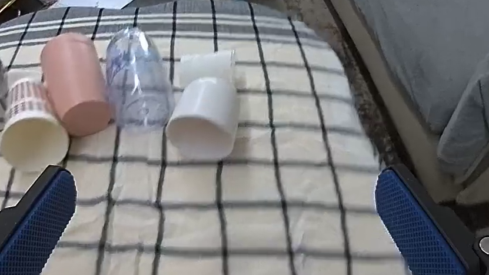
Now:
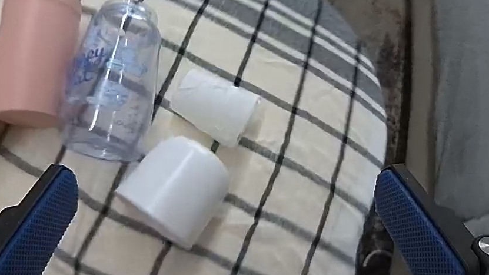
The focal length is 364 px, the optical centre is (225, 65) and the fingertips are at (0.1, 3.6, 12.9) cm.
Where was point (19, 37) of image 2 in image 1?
[63, 67]
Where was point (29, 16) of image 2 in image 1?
[66, 51]
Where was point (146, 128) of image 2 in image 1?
[170, 106]
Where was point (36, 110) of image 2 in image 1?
[94, 101]
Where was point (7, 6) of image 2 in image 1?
[45, 55]
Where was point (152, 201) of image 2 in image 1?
[194, 108]
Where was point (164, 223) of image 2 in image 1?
[208, 118]
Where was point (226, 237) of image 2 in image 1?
[257, 146]
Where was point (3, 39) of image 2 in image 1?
[50, 78]
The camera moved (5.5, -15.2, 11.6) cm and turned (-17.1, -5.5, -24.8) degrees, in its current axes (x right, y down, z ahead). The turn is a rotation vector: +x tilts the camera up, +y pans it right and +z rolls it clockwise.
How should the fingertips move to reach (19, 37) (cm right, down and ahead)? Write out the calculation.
In image 1: (63, 67)
Lens distortion: large, but it mostly cancels out here
Corrected for the turn = (63, 67) rotated by (17.1, 5.5, 24.8) degrees = (131, -104)
Parallax in y = -104 − 37 = -141 px
Pixels from centre = -104 − 65 = -169 px
Depth = (focal length × move down − pixels from centre × move ahead) / parallax = (364 × (-15.2) − (-169) × 11.6) / (-141) = (-5532.8 − (-1960.4)) / (-141) = -3572.4 / (-141) = 25.3 cm
Right of the camera ≈ -16.2 cm
Down from the camera ≈ -2.2 cm
Offset = (right, down, depth) − fingertips = (-16.2, -2.2, 25.3) − (0.1, 3.6, 12.9) = (-16.3, -5.8, 12.4) cm
Between the fingers? no
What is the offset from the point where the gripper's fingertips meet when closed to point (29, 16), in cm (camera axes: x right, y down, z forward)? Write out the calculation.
In image 1: (66, 51)
Lens distortion: large, but it mostly cancels out here
Corrected for the turn = (66, 51) rotated by (17.1, 5.5, 24.8) degrees = (139, -120)
Parallax in y = -120 − 16 = -136 px
Pixels from centre = -120 − 65 = -185 px
Depth = (focal length × move down − pixels from centre × move ahead) / parallax = (364 × (-15.2) − (-185) × 11.6) / (-136) = (-5532.8 − (-2146)) / (-136) = -3386.8 / (-136) = 24.9 cm
Right of the camera ≈ -15.1 cm
Down from the camera ≈ -3.8 cm
Offset = (right, down, depth) − fingertips = (-15.1, -3.8, 24.9) − (0.1, 3.6, 12.9) = (-15.2, -7.4, 12.0) cm
Between the fingers? no
